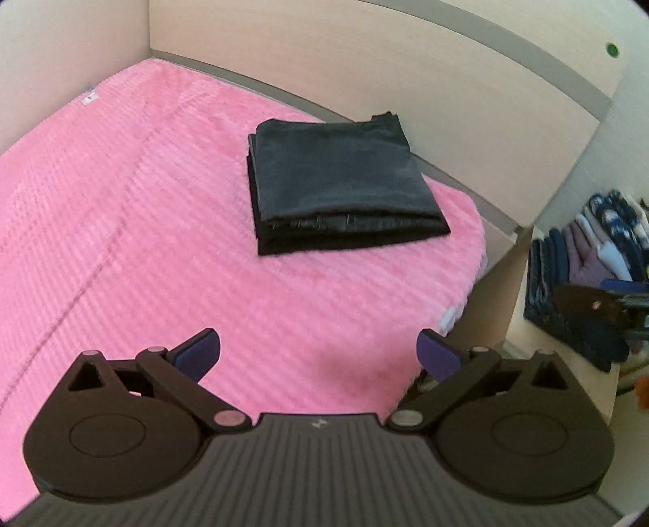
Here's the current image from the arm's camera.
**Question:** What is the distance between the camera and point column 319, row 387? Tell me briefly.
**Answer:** Roughly 0.393 m.

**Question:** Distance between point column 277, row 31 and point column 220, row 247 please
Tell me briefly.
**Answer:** 0.551 m or so.

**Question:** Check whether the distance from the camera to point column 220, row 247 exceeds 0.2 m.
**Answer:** Yes.

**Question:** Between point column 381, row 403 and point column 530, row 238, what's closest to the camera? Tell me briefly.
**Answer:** Point column 381, row 403 is the nearer one.

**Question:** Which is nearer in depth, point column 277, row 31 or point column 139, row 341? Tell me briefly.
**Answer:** Point column 139, row 341, by the look of it.

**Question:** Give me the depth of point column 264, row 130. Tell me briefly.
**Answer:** 0.537 m from the camera.

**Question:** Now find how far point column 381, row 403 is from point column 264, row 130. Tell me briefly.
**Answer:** Estimated: 0.522 m.

